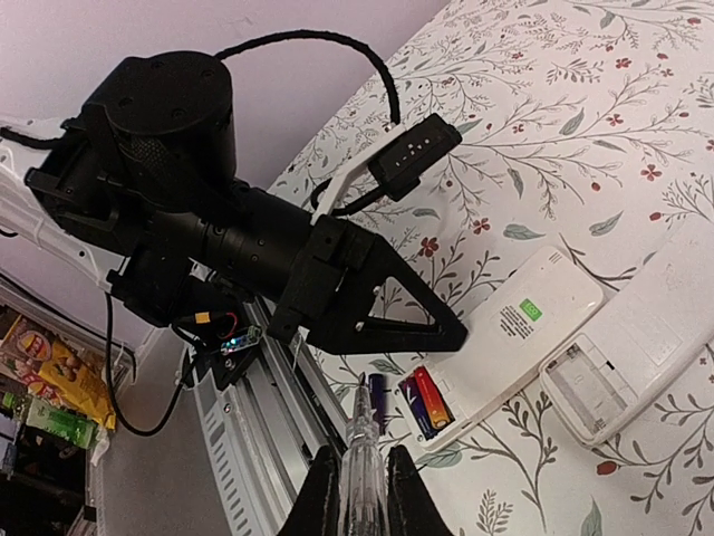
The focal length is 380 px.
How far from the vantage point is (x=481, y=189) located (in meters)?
0.291

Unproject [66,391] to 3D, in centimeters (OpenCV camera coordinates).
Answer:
(-49.9, 21.4, 49.3)

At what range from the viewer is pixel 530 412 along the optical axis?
18.3 centimetres

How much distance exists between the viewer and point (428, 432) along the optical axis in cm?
20.2

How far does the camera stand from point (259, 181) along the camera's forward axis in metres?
0.604

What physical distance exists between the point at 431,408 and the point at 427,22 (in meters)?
0.606

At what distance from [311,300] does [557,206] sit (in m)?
0.180

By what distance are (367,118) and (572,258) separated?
0.356 metres

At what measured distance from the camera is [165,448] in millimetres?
396

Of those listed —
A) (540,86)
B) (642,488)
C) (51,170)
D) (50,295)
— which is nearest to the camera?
(642,488)

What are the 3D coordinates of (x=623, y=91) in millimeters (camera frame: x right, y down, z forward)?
(217, -144, 238)

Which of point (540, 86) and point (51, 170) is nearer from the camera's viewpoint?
point (51, 170)

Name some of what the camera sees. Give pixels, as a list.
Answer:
- clear-handled screwdriver (363,481)

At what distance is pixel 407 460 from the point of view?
0.249ft

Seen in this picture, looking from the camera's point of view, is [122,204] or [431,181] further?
[431,181]

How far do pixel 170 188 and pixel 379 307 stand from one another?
0.619 feet

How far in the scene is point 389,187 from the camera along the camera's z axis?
0.666ft

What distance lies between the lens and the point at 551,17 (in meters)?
0.344
